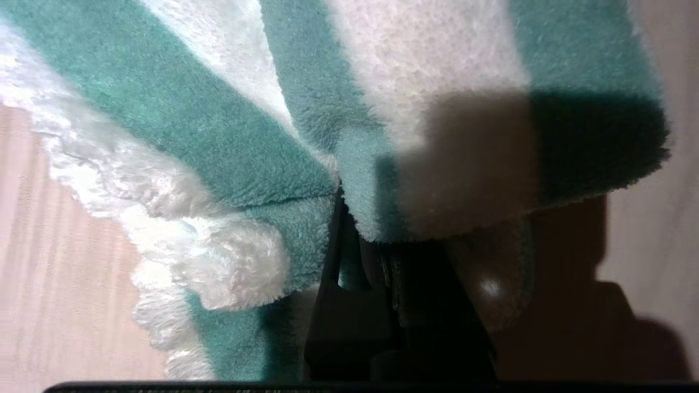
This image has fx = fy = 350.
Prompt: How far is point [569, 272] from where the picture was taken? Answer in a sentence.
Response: From the viewpoint of this photo, point [569, 272] is 11.4 centimeters away.

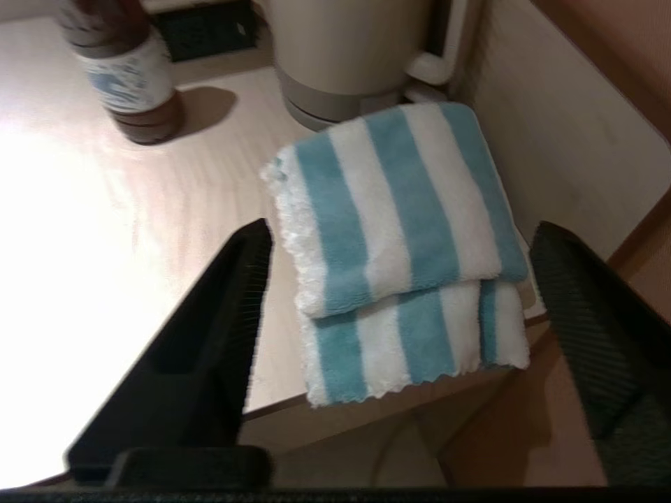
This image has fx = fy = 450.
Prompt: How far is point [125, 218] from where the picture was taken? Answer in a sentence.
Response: From the viewpoint of this photo, point [125, 218] is 39.6 centimeters away.

